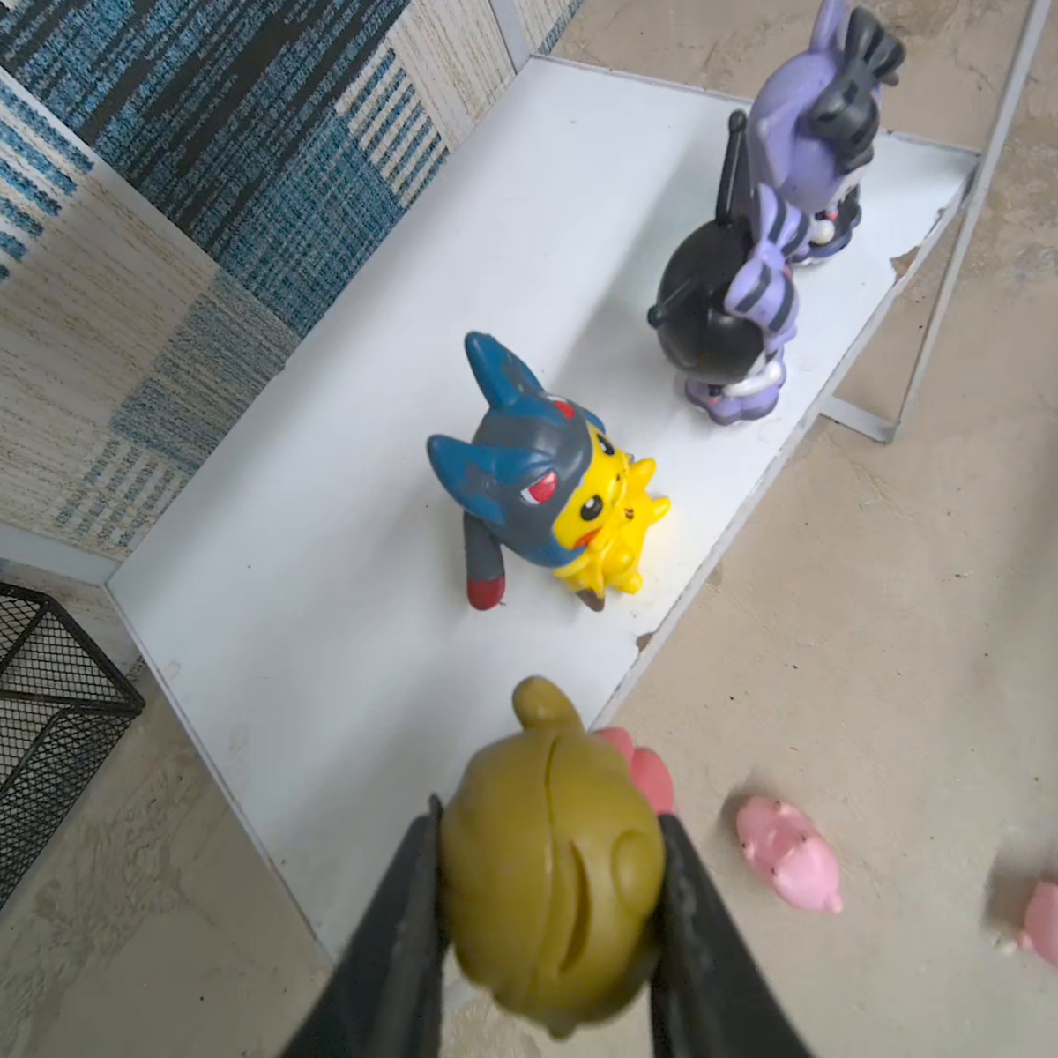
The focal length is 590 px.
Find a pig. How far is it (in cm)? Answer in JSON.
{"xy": [788, 853], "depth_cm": 24.0}
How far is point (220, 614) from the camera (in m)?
0.22
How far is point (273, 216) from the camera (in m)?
0.44
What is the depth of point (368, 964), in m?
0.07
